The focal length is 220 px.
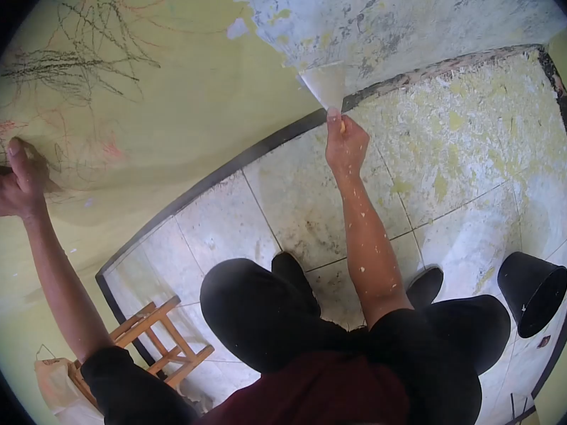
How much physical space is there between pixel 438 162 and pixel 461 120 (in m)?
0.153

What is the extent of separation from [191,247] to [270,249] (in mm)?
362

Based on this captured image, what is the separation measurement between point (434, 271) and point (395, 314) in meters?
0.173

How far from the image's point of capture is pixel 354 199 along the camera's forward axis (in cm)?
34.6

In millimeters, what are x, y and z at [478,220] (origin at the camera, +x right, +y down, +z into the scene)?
(573, 24, 447)

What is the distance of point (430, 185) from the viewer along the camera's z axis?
0.492 metres

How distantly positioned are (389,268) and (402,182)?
302 mm

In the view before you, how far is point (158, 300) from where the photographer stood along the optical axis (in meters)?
1.073

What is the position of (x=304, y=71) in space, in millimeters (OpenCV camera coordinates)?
(28, -207, 271)

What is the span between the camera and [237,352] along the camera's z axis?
0.334 metres

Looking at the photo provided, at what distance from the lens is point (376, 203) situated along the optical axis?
0.566m

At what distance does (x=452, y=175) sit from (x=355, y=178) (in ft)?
1.199

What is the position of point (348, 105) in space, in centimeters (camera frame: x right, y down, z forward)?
(16.5, -27.8, 49.8)

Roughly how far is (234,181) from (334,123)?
45.3 cm

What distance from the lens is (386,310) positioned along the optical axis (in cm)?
28.2

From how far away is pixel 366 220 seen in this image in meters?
0.341

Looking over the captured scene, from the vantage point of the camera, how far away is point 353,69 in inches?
12.32

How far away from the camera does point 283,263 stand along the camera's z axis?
661mm
